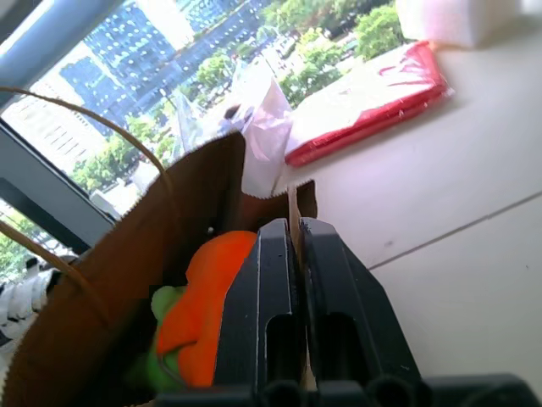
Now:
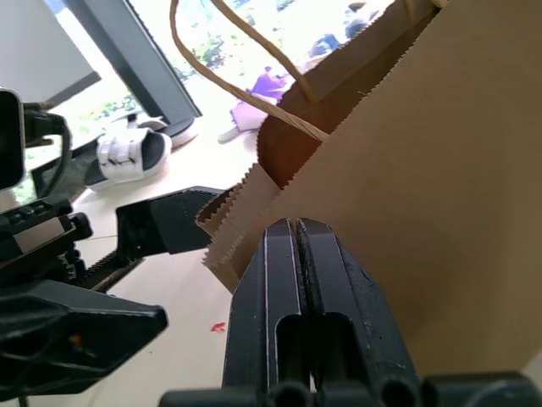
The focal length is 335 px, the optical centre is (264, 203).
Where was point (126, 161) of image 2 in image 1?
[30, 314]
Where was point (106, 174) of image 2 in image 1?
[8, 334]
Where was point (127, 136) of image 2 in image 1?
[28, 285]
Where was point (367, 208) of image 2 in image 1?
out of view
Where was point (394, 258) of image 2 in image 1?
out of view
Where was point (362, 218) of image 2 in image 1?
out of view
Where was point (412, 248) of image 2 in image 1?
out of view
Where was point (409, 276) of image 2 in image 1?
out of view
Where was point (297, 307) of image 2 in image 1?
on the gripper
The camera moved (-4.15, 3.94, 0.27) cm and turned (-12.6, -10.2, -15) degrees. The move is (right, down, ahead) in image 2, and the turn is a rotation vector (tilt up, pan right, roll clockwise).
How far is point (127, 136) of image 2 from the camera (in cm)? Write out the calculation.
In image 1: (28, 285)
Lens distortion: small
With the camera's turn undone = (28, 285) rotated by (12.6, 10.2, 15) degrees = (107, 157)
Shift in y = 157 − 136 = 21 px
Pixels from centre = 157 − 203 = -46 px
Depth = (focal length × move down − pixels from centre × move ahead) ÷ shift = (335 × 3.94 − (-46) × 0.27) ÷ 21 = (1319.9 − (-12.42)) ÷ 21 = 1332.32 ÷ 21 = 63.4 cm
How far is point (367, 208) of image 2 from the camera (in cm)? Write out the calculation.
In image 1: out of view, so can't triangulate
Depth ≈ 10.3 cm
